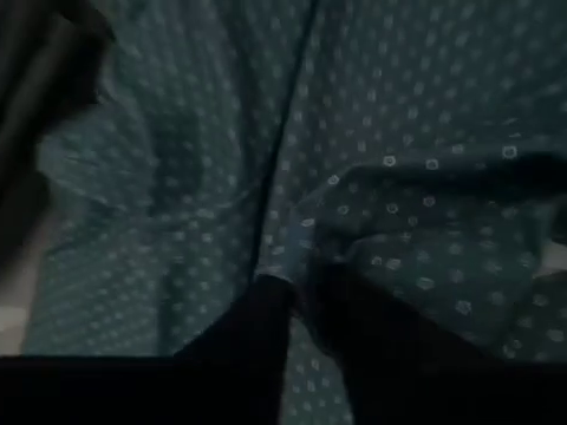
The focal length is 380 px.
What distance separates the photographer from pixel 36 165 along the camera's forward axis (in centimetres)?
20.6

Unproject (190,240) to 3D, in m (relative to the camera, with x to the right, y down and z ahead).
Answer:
(-0.043, 0.013, 0.175)

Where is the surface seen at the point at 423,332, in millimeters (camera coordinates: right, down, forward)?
(24, 21, 68)

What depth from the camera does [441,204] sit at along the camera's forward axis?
140 mm

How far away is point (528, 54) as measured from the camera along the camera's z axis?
0.457 ft

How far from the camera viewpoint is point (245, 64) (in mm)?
167

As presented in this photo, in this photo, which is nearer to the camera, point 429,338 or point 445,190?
point 429,338

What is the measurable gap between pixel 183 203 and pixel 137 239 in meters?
0.03

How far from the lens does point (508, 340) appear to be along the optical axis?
0.443ft

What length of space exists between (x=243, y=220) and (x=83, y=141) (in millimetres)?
91

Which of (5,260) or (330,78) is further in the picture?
(5,260)

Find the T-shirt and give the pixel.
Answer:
[294,249]

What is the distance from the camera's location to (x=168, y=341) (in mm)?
169

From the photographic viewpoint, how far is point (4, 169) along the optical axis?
19.7 cm

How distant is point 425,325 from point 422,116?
0.10 metres

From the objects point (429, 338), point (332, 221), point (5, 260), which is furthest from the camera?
point (5, 260)

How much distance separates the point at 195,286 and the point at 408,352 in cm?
12.5

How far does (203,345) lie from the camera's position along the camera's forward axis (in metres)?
0.06
